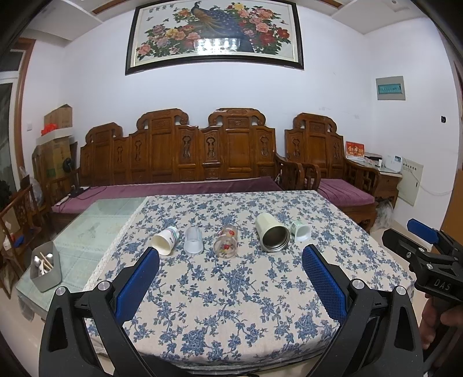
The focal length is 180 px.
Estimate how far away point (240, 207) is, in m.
0.81
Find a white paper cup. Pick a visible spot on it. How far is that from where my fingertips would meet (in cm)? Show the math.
Where the fingertips would meet: at (230, 243), depth ≈ 13.1 cm
White paper cup: at (163, 241), depth ≈ 48.9 cm
Ahead = object depth - fingertip depth = 48.9 - 13.1 = 35.8 cm
Right of the fingertips ≈ -20.2 cm
Down from the fingertips ≈ 9.6 cm
Distance = √(ahead² + right² + down²) = √(35.8² + (-20.2)² + 9.6²) = 42.2 cm
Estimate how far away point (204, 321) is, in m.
0.30
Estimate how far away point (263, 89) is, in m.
1.45
